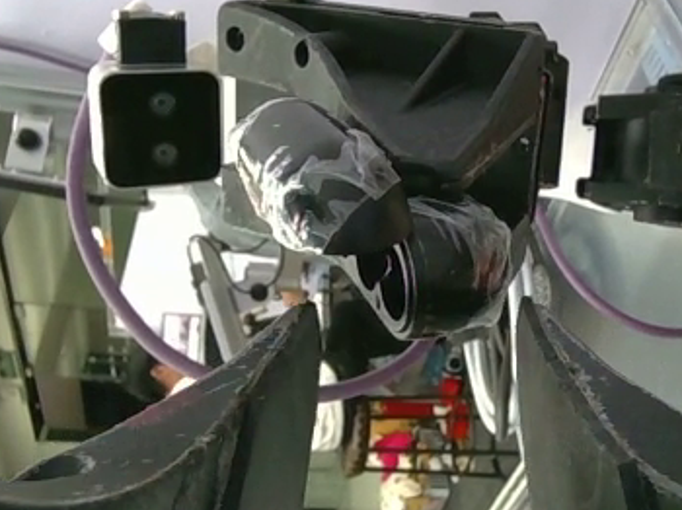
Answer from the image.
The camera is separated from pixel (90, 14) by 28.7 inches.
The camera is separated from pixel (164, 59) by 10.8 inches.
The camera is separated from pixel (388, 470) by 136.9 inches.
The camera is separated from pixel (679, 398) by 23.8 inches.
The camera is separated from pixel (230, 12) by 9.2 inches.
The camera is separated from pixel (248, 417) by 3.7 inches.
